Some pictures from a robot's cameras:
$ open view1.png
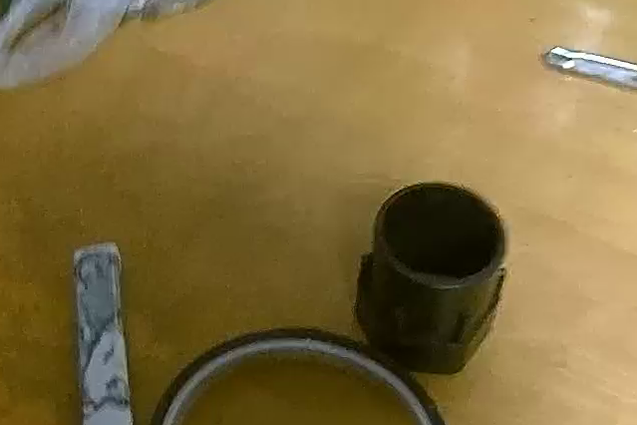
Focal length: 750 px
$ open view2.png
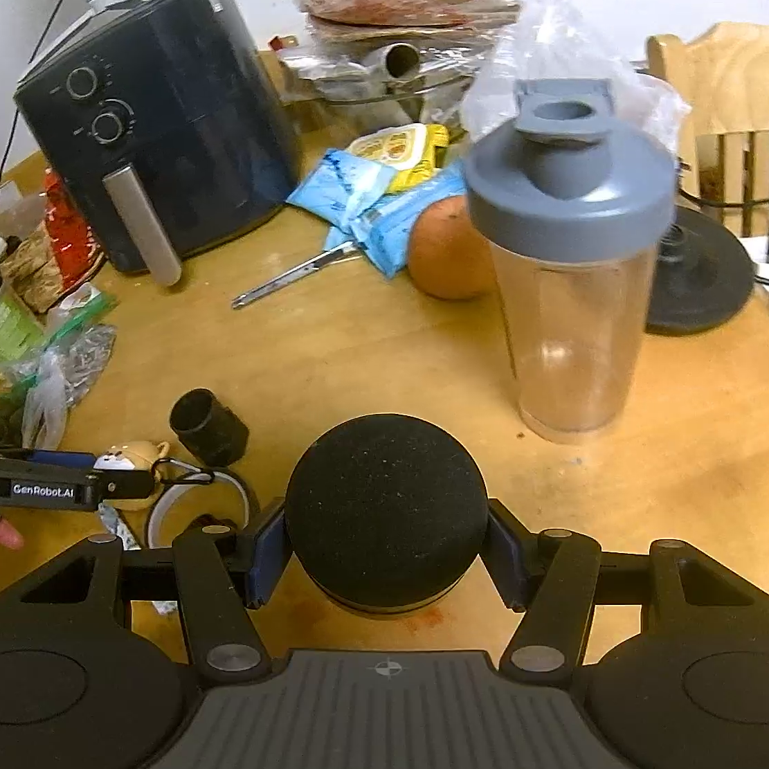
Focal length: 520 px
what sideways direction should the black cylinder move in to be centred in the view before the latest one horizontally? left
